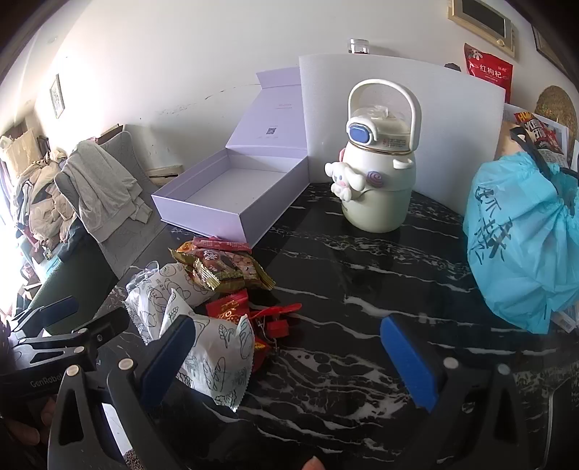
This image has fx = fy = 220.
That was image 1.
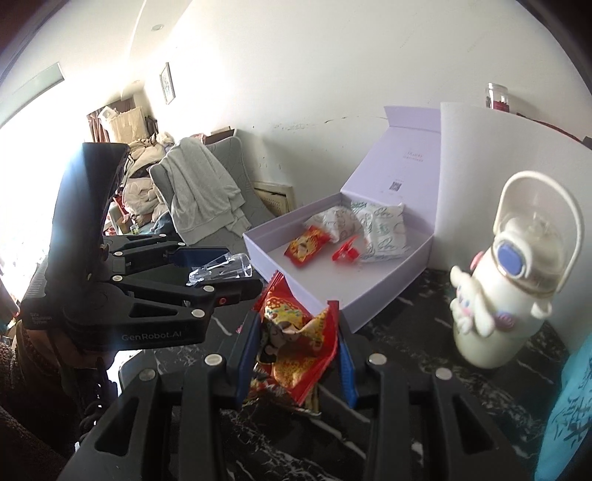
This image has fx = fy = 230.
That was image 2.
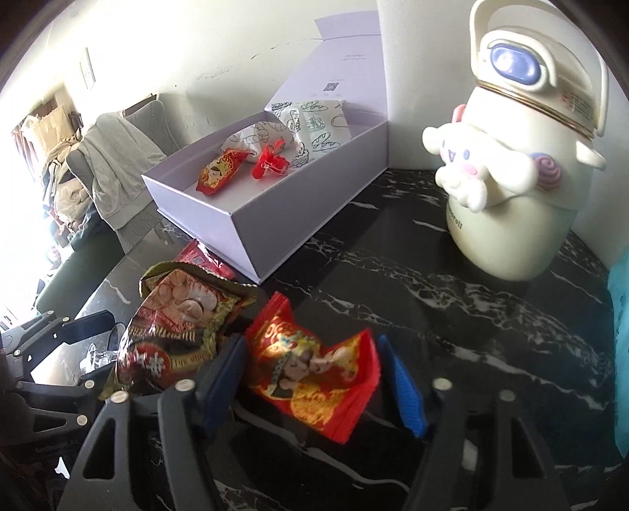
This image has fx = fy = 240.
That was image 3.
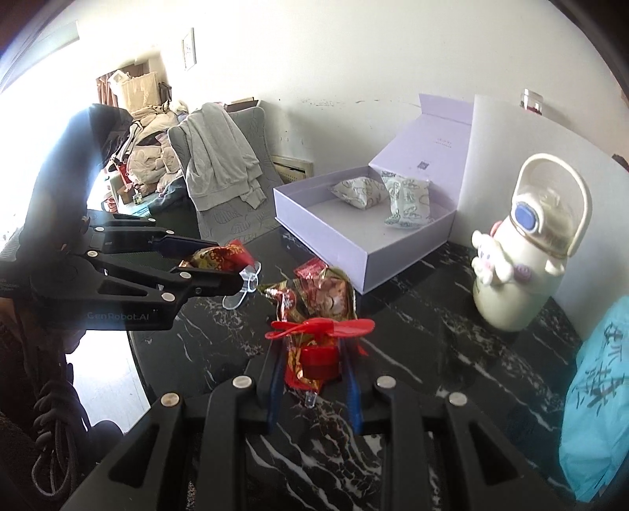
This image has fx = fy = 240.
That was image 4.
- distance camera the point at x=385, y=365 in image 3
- 10.1 cm.
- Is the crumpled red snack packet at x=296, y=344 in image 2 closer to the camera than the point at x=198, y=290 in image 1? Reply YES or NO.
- YES.
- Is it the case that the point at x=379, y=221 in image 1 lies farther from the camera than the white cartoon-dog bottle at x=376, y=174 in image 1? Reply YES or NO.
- YES.
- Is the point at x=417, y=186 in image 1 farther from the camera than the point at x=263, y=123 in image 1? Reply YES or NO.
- NO.
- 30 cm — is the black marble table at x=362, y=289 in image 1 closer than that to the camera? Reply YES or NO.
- YES.
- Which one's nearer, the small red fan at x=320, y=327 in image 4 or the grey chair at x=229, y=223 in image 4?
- The small red fan.
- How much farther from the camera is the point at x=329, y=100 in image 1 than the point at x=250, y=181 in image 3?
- 4.1 cm.
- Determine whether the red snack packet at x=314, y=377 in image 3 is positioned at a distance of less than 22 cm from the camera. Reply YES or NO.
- YES.
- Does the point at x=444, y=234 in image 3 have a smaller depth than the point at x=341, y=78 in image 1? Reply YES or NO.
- YES.
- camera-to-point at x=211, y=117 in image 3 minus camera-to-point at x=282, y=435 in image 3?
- 59.8 cm.
